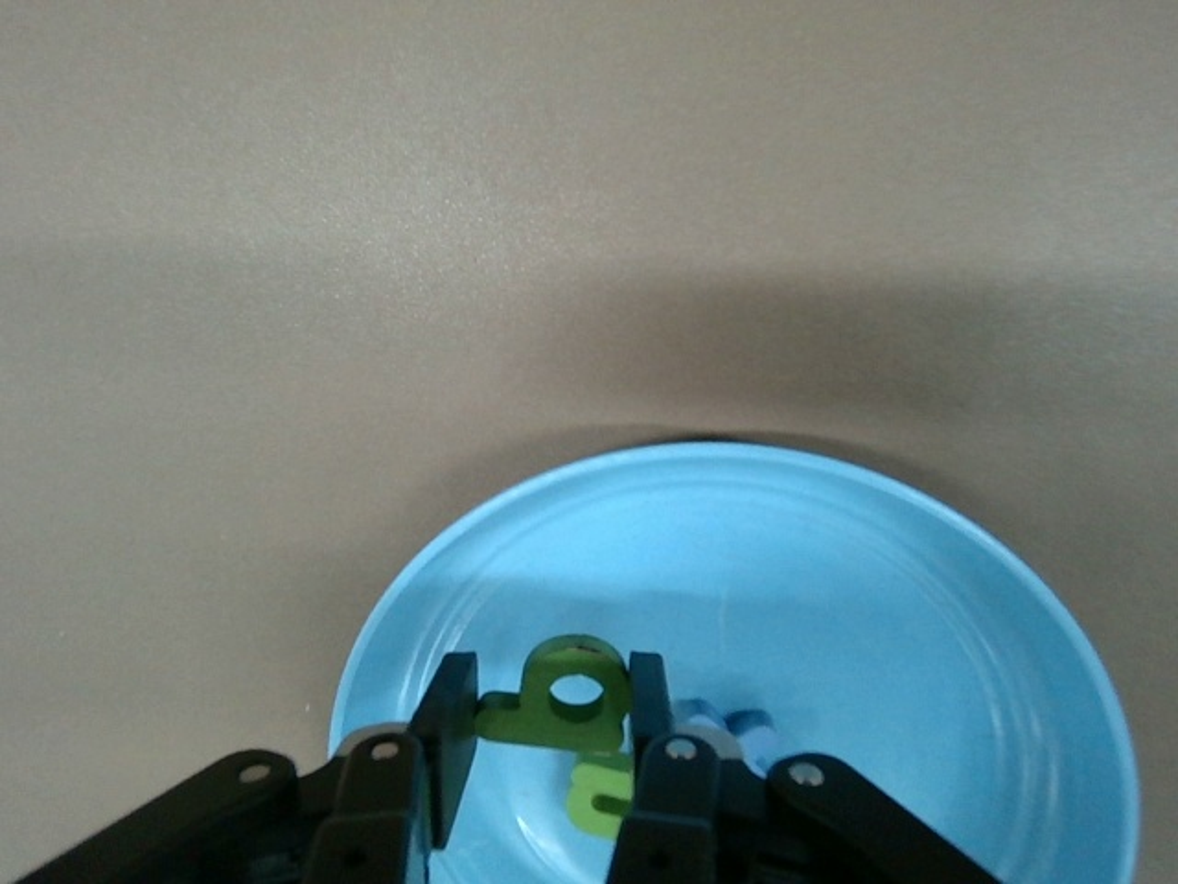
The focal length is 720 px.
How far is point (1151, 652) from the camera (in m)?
0.185
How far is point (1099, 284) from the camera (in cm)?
16.7
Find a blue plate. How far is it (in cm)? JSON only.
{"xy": [807, 590], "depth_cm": 18.6}
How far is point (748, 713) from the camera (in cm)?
19.5
